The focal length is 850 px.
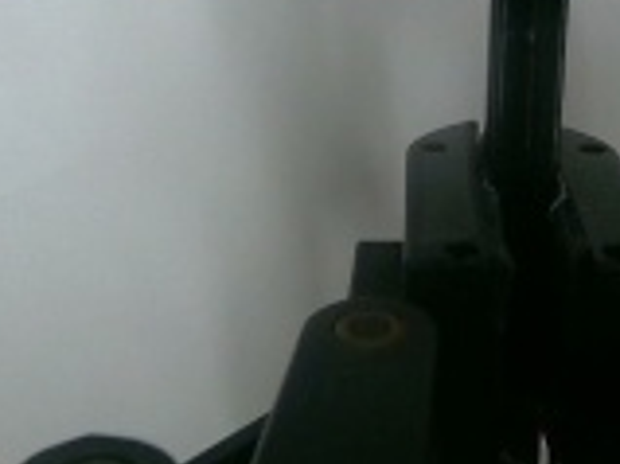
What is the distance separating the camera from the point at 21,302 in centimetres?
20.5

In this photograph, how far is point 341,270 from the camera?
0.206 meters

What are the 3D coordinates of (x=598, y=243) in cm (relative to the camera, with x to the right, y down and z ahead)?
(2.8, 0.1, 7.9)

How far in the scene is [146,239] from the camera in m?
0.202

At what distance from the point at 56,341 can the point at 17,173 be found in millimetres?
41

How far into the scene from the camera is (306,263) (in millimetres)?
206

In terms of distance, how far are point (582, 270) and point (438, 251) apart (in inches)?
0.53

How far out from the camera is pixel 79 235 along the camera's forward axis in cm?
20.1

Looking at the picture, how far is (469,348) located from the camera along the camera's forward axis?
8.0 cm

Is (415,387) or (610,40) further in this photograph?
(610,40)

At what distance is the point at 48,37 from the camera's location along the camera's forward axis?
0.185m

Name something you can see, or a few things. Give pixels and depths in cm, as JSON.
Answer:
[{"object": "lid", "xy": [142, 44], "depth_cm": 18.6}]

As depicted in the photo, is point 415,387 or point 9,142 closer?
point 415,387

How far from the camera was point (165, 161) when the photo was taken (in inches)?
7.71

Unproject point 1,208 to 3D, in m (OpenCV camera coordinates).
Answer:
(-0.067, -0.006, 0.197)

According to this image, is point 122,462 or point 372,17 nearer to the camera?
point 122,462

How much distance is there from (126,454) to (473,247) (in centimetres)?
3.5

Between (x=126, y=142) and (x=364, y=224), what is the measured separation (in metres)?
0.057
